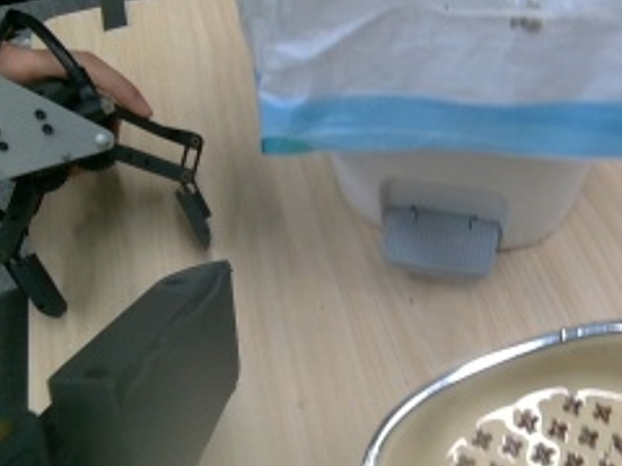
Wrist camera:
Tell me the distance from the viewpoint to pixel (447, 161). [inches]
around 11.0 inches
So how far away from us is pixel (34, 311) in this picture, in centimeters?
around 38.2 centimeters
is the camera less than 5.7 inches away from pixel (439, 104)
no
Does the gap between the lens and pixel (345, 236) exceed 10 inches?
yes
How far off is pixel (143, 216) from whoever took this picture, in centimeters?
around 40.9 centimeters
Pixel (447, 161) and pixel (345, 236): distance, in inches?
around 4.4 inches
